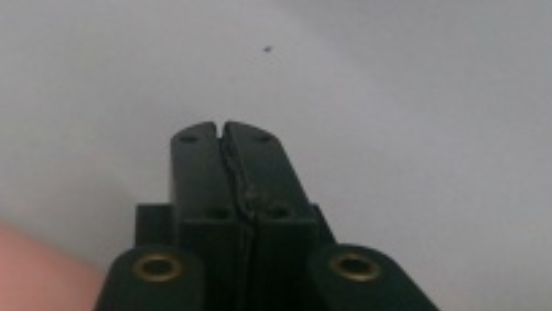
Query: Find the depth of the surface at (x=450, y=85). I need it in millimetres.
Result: That's 158 mm.
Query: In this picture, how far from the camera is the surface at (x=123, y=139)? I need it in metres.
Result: Maybe 0.126 m.
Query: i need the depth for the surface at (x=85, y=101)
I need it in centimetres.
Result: About 12.7 cm from the camera.
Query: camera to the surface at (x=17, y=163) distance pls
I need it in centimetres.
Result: 11.7 cm, roughly.
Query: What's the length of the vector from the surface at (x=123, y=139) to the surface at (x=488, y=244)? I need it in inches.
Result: Around 3.3 in.
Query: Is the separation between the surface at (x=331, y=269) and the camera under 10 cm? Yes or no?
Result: yes
